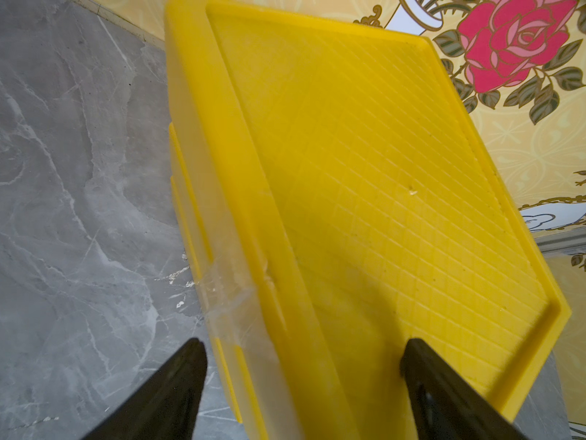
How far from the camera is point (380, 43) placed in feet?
0.565

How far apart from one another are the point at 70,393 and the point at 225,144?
263mm

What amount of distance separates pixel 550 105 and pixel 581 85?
0.109 feet

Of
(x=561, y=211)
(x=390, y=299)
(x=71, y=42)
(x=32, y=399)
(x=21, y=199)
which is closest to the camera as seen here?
(x=390, y=299)

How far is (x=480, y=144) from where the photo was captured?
0.175 meters

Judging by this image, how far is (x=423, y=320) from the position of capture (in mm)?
108

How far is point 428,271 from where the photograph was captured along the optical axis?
0.119 metres

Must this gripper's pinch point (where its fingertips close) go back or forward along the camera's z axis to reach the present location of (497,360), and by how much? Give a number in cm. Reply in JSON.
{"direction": "forward", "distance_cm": 2.4}

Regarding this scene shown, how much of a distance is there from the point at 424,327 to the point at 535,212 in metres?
0.668

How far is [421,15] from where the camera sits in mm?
278

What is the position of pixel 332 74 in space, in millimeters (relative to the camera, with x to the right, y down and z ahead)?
(23, -77, 137)

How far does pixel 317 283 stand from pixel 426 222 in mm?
75

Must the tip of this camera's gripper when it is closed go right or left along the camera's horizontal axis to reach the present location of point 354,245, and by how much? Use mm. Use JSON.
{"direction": "right", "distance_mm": 24}

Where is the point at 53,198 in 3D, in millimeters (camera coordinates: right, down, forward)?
(-234, -20, 246)

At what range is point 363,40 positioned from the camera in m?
0.163

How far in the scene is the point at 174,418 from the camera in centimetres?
8.0

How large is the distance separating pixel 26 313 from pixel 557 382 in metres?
0.854

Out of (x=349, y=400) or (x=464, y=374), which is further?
(x=464, y=374)

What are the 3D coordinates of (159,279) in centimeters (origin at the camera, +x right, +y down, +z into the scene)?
(-14.0, 5.9, 26.4)

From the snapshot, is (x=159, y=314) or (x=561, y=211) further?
(x=561, y=211)

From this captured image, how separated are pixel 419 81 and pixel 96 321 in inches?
13.23

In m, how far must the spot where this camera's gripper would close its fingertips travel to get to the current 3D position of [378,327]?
0.032

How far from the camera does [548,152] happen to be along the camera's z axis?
40.5cm

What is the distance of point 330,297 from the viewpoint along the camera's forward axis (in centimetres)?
9.3

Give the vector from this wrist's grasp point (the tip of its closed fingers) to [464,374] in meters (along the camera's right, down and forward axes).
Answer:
(0.074, 0.016, 0.012)

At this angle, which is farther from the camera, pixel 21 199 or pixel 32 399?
pixel 21 199

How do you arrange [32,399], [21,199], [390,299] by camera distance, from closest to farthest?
[390,299] → [32,399] → [21,199]
